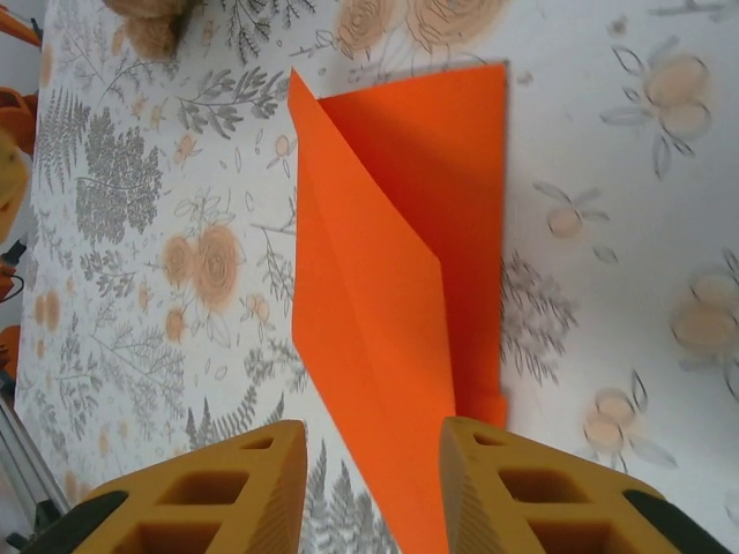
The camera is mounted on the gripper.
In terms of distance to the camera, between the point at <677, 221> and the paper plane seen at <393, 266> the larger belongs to the paper plane seen at <393, 266>.
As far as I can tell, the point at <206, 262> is 25 centimetres from the camera.
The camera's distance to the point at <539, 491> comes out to 7 centimetres.
